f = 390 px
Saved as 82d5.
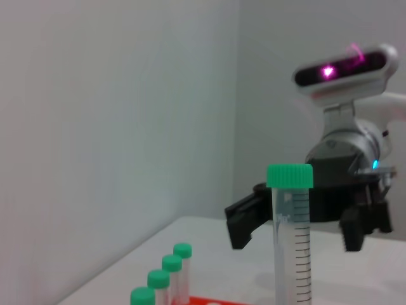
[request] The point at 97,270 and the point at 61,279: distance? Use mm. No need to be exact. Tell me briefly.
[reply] About 79 millimeters.
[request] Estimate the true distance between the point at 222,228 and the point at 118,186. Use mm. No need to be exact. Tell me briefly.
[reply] Close to 268 millimeters.
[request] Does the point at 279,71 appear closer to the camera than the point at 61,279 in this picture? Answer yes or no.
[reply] No.
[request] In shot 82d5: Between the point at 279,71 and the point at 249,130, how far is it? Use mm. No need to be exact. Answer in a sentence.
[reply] It comes to 193 millimeters.
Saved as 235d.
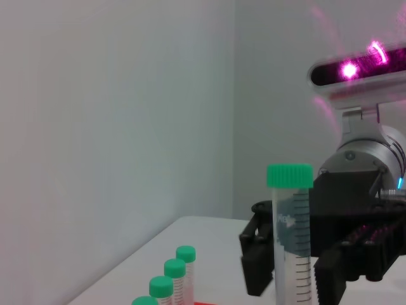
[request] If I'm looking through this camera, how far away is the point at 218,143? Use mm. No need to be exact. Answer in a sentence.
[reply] The camera is 1044 millimeters from the point at 218,143.
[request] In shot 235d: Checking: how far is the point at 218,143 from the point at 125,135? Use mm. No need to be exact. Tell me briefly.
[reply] approx 454 millimeters
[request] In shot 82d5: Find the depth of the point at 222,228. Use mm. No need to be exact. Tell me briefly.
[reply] Roughly 804 millimeters from the viewpoint.
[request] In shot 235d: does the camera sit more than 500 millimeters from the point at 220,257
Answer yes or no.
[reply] Yes.
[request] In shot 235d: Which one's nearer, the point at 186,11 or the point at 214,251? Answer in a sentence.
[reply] Pretty sure it's the point at 214,251.
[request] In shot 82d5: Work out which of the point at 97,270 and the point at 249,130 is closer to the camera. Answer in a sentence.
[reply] The point at 97,270 is in front.
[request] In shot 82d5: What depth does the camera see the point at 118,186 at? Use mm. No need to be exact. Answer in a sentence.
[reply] The depth is 634 millimeters.
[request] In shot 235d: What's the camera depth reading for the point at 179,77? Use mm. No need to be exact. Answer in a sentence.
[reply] The camera is 801 millimeters from the point at 179,77.
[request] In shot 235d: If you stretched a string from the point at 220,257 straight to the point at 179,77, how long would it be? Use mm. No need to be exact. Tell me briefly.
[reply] Somewhere around 376 millimeters.
